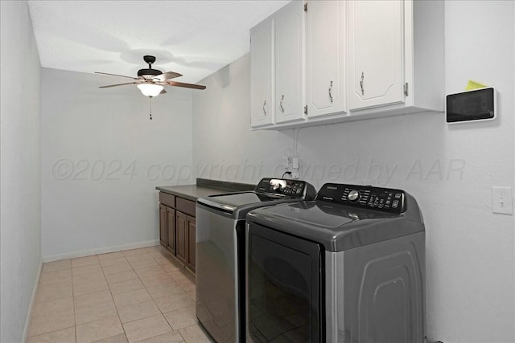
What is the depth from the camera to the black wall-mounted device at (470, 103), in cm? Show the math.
Edges: (445, 107), (496, 102)
Real span parallel to the image plane ~ 25.5 cm
Apparent span = sqrt((496 - 445)**2 + (107 - 102)**2) = 51 px
Focal length ~ 310 px
Distance from the camera = focal length * real span / apparent span = 310 * 25.5 / 51 = 155.0 cm
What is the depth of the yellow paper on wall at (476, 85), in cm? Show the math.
Edges: (464, 89), (488, 86)
Real span parallel to the image plane ~ 11.8 cm
Apparent span = sqrt((488 - 464)**2 + (89 - 86)**2) = 24 px
Distance from the camera = focal length * real span / apparent span = 310 * 11.8 / 24 = 152.4 cm
